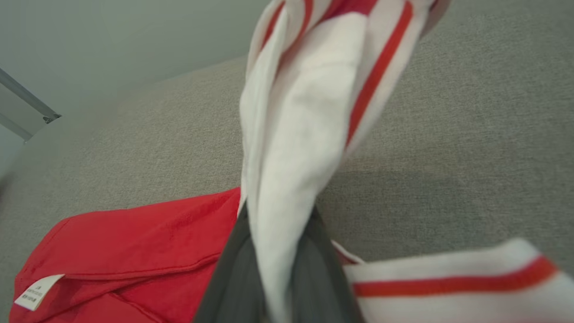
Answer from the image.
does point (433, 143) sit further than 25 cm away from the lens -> No.
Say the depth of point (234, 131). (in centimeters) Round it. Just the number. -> 27
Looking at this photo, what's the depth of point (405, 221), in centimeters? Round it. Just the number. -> 17
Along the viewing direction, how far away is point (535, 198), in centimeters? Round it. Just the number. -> 16
